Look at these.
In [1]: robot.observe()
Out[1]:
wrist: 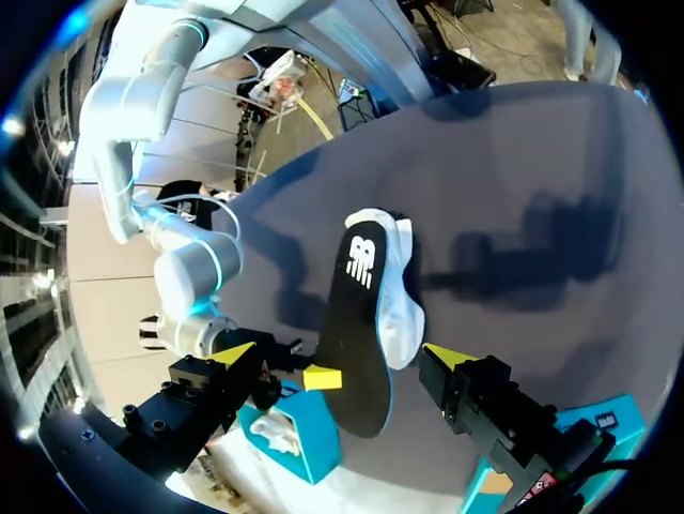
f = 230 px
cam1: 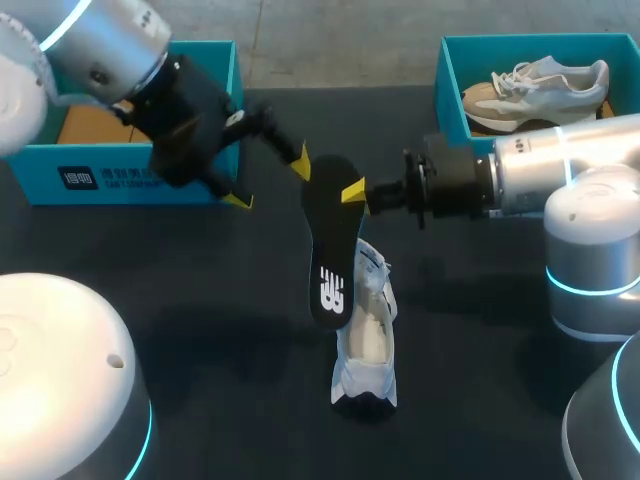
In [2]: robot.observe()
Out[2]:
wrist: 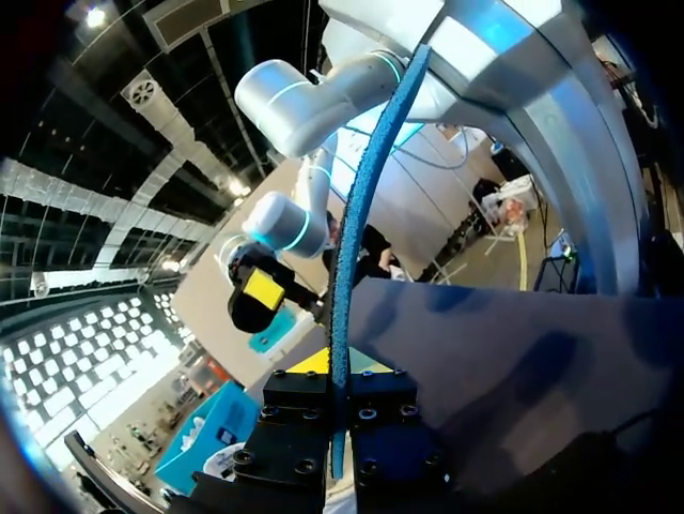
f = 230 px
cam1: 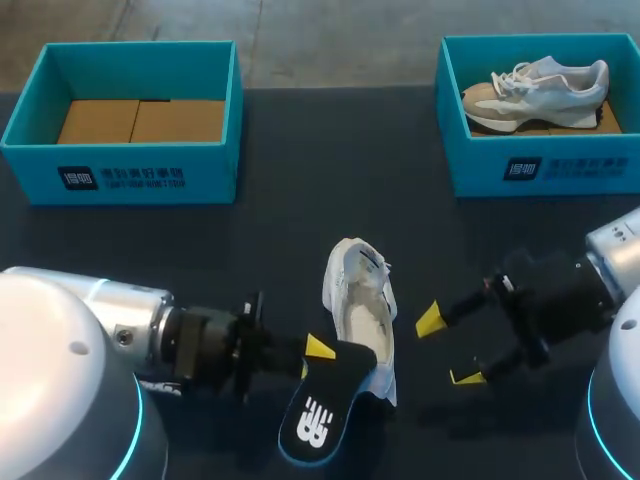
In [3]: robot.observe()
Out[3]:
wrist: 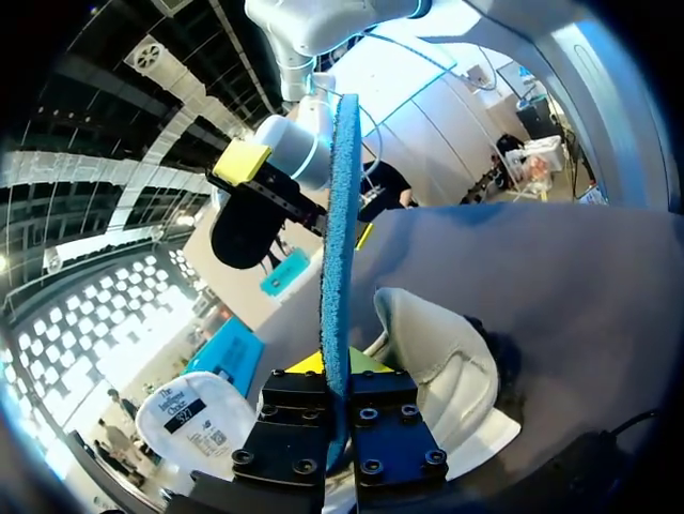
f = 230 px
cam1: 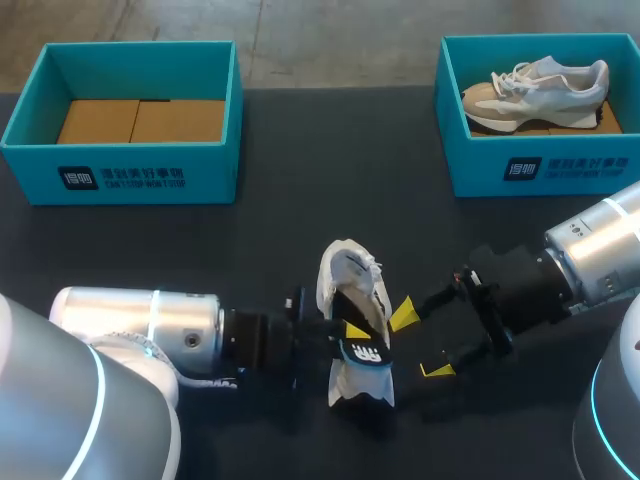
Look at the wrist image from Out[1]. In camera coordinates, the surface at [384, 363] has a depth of 20.2 cm.
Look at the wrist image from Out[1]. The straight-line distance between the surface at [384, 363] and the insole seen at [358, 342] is 3.3 cm.
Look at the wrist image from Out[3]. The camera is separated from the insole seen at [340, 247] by 7.7 cm.
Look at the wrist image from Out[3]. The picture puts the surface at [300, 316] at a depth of 63.5 cm.
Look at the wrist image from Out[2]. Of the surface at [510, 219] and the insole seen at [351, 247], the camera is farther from the surface at [510, 219].
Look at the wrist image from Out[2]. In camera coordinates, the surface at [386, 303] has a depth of 63.0 cm.
